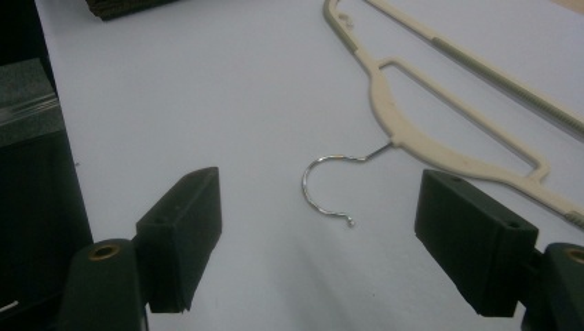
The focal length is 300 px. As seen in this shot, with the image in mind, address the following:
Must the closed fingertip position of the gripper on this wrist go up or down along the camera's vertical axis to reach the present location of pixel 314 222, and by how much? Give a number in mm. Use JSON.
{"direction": "down", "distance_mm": 26}

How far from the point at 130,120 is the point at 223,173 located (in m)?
0.097

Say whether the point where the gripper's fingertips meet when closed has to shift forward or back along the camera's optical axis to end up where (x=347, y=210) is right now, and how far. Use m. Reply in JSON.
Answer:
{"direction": "forward", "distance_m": 0.075}

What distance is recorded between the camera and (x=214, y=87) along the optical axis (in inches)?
10.15

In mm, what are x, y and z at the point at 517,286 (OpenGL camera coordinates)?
(54, -28, -70)

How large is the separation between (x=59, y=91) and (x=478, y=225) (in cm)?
32.2

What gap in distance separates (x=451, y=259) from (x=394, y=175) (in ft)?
0.394

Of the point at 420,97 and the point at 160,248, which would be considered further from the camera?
the point at 420,97

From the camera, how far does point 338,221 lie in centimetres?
18.3

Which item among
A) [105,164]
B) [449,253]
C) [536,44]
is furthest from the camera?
[536,44]

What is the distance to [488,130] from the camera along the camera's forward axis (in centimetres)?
22.2

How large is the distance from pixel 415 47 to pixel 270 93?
14.9 centimetres

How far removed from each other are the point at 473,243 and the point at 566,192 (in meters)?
0.171

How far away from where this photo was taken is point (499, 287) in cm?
7.1

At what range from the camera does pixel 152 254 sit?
2.65 inches

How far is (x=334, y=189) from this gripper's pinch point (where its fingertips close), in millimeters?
86

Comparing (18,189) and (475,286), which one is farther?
(18,189)

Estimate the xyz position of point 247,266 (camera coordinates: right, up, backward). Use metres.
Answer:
(-0.025, -0.057, -0.169)

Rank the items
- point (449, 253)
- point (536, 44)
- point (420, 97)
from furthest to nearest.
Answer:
point (536, 44) > point (420, 97) > point (449, 253)

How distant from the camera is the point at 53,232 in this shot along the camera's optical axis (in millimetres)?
275

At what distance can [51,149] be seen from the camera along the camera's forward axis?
34.0 cm

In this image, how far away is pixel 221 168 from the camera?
0.684 feet

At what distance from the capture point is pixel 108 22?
0.321m

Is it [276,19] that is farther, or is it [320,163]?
[276,19]

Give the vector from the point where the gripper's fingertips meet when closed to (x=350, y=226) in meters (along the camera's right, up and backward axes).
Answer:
(0.027, -0.028, -0.068)

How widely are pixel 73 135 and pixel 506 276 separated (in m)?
0.277

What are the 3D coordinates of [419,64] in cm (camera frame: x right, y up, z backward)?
(11.6, 9.3, -26.9)
